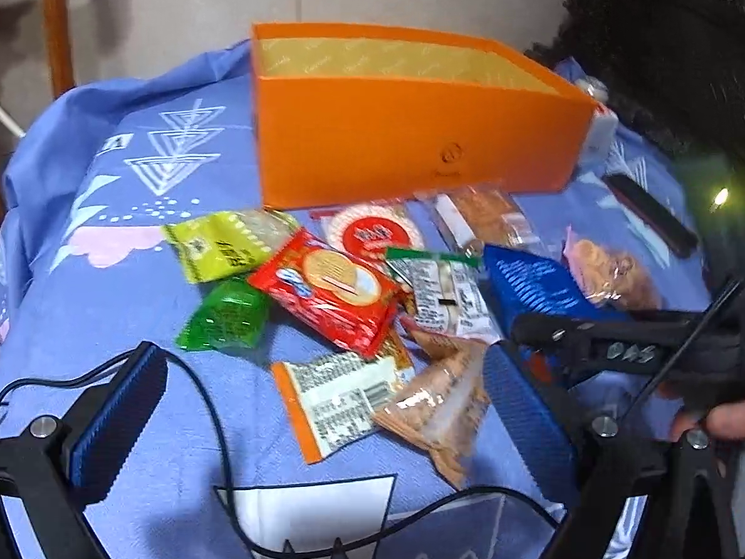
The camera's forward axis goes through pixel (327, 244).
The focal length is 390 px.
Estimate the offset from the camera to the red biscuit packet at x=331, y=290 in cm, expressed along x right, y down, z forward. (0.4, 2.9, 21.1)
